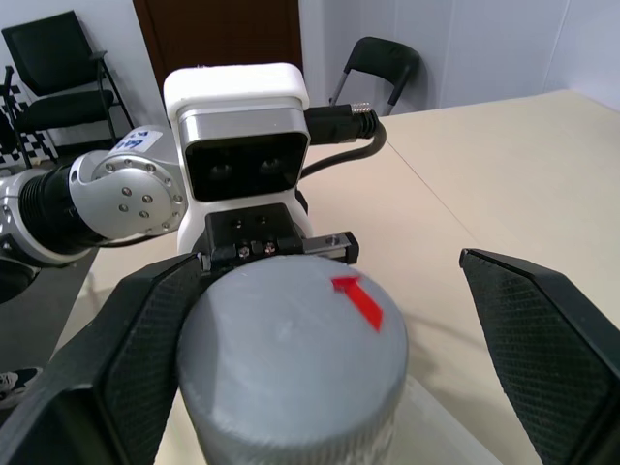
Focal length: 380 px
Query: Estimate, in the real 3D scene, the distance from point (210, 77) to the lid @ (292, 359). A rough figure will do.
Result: 10 cm.
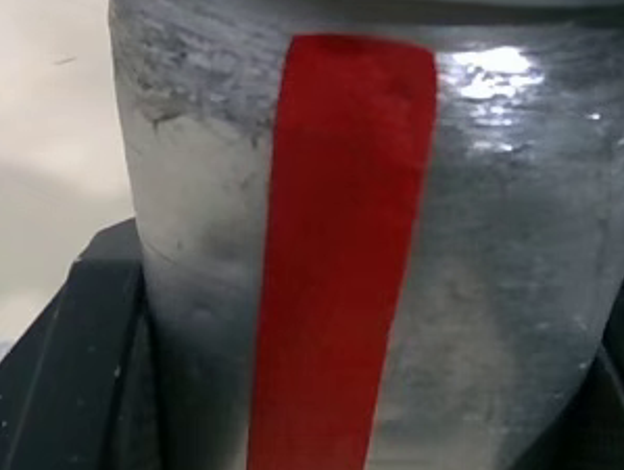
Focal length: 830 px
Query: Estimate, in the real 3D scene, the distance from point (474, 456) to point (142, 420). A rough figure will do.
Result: 3 cm.
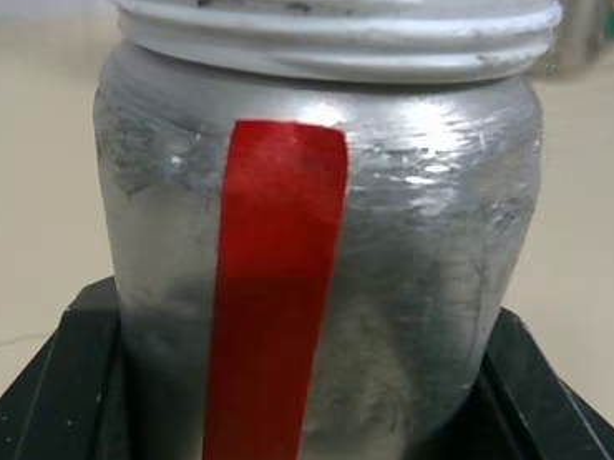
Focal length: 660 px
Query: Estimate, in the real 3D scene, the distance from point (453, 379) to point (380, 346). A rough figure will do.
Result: 1 cm.
